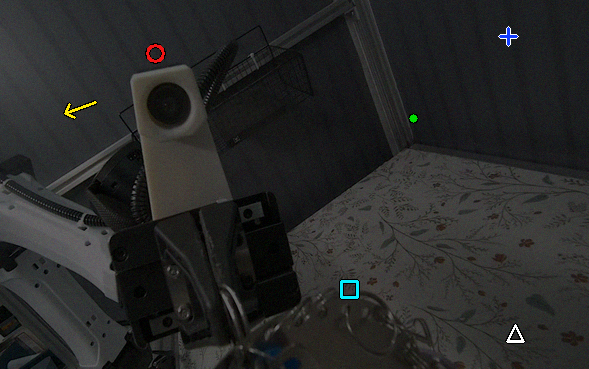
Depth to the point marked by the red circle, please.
The point marked by the red circle lies at roughly 652 mm from the camera.
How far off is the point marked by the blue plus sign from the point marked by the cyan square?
The estimated distance from the point marked by the blue plus sign to the point marked by the cyan square is 461 mm.
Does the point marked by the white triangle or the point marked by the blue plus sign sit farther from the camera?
Comparing how far the point marked by the white triangle and the point marked by the blue plus sign are from the camera, the farther is the point marked by the blue plus sign.
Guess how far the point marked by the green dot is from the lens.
The camera is separated from the point marked by the green dot by 861 mm.
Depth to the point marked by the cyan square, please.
From where the picture was taken, the point marked by the cyan square is about 543 mm away.
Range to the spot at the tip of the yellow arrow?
The image puts the spot at the tip of the yellow arrow at a depth of 605 mm.
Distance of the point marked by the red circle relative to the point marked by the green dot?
In the real scene, the point marked by the green dot and the point marked by the red circle are separated by 649 mm, point to point.
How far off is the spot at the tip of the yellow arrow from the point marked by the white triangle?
As the crow flies, the point marked by the white triangle to the spot at the tip of the yellow arrow is 828 mm.
